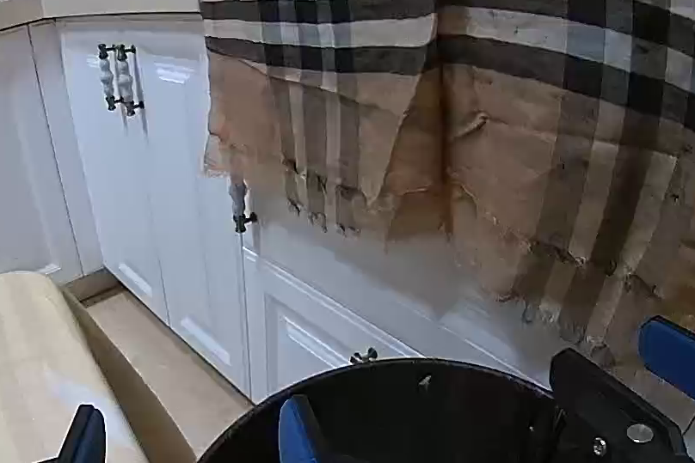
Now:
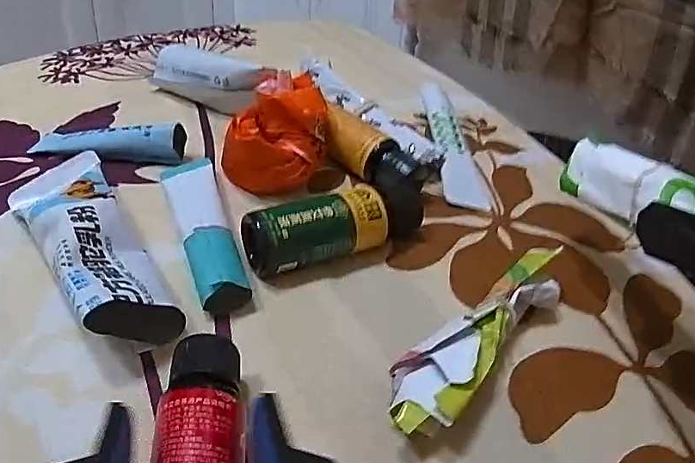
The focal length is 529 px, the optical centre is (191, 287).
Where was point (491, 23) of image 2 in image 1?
[313, 171]
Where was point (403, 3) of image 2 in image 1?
[217, 150]
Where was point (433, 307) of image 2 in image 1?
out of view
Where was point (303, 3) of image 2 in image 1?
[134, 147]
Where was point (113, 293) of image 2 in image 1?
out of view
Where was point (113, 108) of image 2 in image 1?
out of view
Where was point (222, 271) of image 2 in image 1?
out of view
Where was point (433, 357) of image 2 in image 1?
out of view
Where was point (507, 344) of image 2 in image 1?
out of view
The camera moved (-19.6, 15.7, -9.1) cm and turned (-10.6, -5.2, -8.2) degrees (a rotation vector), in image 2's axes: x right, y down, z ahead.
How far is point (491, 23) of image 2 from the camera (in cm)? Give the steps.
Same point in image 1: (313, 171)
Lens distortion: too large to triangulate
Estimated depth ~ 50.9 cm
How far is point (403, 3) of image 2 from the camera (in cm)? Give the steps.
Same point in image 1: (217, 150)
Lens distortion: too large to triangulate
Estimated depth ~ 64.0 cm
